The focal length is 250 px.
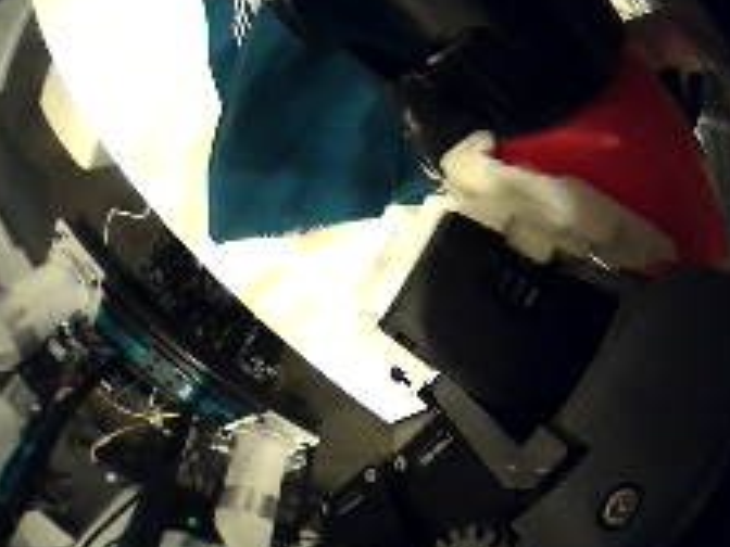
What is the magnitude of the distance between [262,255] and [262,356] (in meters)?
0.197

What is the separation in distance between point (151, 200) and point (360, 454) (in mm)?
2191

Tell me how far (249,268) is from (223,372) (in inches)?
7.38

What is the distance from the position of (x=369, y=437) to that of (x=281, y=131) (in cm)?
199.9

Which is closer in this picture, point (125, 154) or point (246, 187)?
point (246, 187)

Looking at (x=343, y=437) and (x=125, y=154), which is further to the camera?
(x=343, y=437)

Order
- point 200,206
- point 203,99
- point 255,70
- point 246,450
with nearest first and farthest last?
point 255,70
point 203,99
point 200,206
point 246,450

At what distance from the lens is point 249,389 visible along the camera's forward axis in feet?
1.233

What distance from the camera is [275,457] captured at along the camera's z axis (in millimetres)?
387

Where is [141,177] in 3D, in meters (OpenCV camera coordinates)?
(-0.318, -0.135, 0.254)

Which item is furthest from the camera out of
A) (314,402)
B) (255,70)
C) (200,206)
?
(314,402)

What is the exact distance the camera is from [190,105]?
0.222m

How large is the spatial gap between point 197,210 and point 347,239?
0.211 metres

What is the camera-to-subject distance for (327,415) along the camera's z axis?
5.023ft

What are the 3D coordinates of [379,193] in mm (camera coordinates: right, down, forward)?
(13, -64, 197)

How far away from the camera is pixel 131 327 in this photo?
309 mm

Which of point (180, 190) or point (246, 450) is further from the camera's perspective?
point (246, 450)

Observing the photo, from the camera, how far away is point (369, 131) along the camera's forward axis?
0.584 feet

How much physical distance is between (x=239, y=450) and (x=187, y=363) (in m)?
0.203

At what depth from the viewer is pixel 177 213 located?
0.283 metres

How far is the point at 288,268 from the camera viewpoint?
0.325m

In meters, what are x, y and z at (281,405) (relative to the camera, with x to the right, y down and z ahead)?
(-0.143, 0.242, 0.409)

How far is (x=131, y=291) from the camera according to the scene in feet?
0.929
